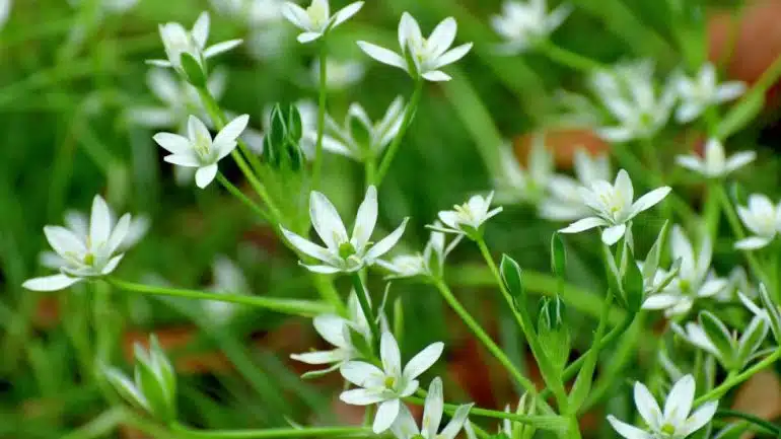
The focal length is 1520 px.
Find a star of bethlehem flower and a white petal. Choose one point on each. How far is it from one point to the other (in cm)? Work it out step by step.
Star of bethlehem flower: pixel (339, 238), depth ≈ 39.2 cm
White petal: pixel (365, 219), depth ≈ 39.0 cm
Offset in the image plane ≈ 0.8 cm
Depth offset = 39.2 - 39.0 = 0.2 cm
Distance = √(offset in the image plane² + depth offset²) = √(0.8² + 0.2²) = 0.8 cm
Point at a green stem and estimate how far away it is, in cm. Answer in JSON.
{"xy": [231, 298], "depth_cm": 40.8}
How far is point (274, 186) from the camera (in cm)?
40.9
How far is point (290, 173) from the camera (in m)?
0.41
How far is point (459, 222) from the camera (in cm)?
40.2
